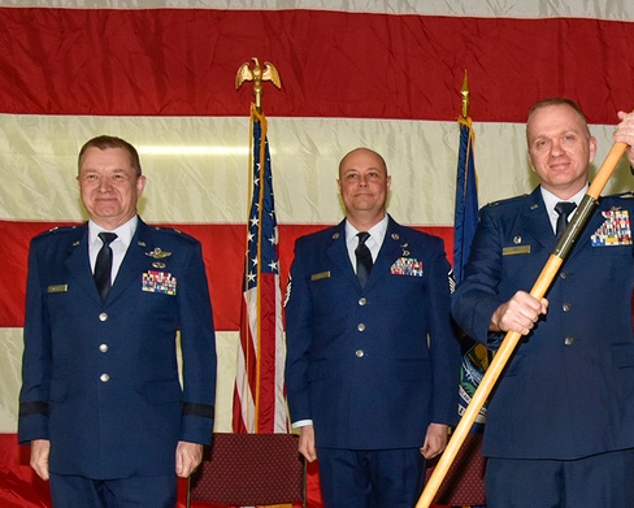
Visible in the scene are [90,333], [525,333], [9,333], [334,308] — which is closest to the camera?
[525,333]

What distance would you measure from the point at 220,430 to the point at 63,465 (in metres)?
2.47

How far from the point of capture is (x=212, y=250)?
5509 mm

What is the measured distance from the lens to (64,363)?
3085 mm

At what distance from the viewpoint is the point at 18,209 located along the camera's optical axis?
18.1ft

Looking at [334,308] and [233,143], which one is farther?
[233,143]

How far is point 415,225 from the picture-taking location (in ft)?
18.0

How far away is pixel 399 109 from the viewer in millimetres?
5526

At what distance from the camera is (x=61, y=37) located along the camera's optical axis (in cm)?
559

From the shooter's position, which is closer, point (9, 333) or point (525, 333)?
point (525, 333)

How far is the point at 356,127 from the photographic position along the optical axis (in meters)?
5.52

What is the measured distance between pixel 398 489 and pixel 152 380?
974 millimetres

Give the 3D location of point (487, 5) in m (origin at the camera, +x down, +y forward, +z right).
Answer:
(-1.24, 5.59, 0.86)

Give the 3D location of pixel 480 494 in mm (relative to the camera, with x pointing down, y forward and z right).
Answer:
(950, 4262, 645)

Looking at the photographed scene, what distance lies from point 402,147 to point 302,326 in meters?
1.92

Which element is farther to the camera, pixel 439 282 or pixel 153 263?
pixel 439 282

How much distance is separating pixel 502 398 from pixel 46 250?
1380 mm

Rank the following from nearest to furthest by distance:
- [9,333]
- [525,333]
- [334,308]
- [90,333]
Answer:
[525,333]
[90,333]
[334,308]
[9,333]

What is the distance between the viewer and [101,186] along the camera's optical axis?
122 inches

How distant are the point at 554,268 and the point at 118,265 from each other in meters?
1.26

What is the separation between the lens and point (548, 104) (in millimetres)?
2707

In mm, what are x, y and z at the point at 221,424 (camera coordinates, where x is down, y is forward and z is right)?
(851, 5445, -477)

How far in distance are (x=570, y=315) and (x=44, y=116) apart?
11.7 ft
